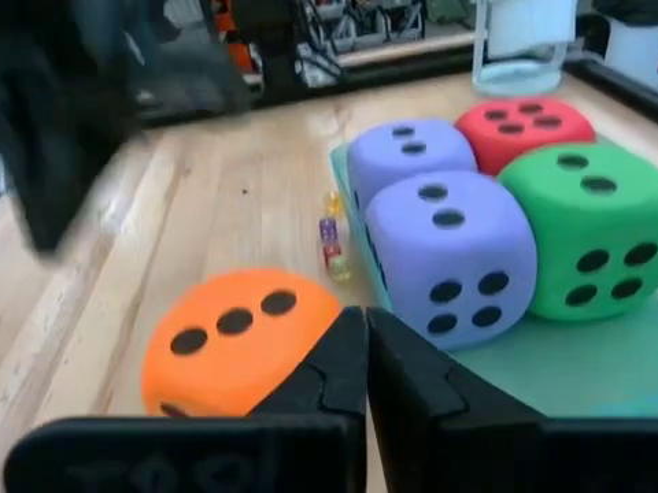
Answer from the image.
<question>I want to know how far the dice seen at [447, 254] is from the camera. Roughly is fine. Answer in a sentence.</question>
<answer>The dice seen at [447, 254] has a depth from the camera of 22 cm.</answer>
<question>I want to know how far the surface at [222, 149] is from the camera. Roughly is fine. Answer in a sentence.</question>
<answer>The surface at [222, 149] has a depth from the camera of 54 cm.</answer>
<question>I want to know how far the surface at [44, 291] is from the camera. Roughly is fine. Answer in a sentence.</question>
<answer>The surface at [44, 291] has a depth from the camera of 37 cm.</answer>
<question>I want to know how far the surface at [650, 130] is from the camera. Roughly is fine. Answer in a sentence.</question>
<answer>The surface at [650, 130] has a depth from the camera of 44 cm.</answer>
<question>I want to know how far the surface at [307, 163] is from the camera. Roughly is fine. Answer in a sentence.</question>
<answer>The surface at [307, 163] has a depth from the camera of 48 cm.</answer>
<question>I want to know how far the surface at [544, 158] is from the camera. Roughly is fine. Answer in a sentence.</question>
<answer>The surface at [544, 158] has a depth from the camera of 26 cm.</answer>
